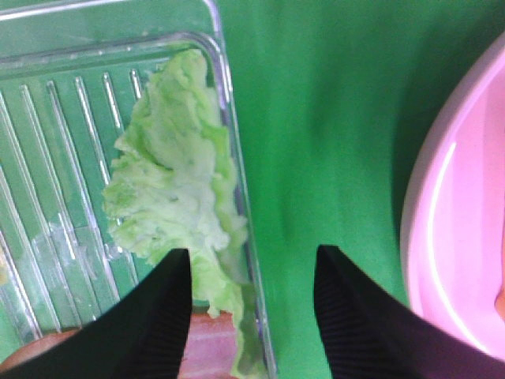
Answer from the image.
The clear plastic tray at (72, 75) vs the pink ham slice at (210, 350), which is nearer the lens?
the clear plastic tray

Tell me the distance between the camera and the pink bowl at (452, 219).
0.162 m

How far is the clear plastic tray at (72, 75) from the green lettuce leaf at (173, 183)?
0.057 m

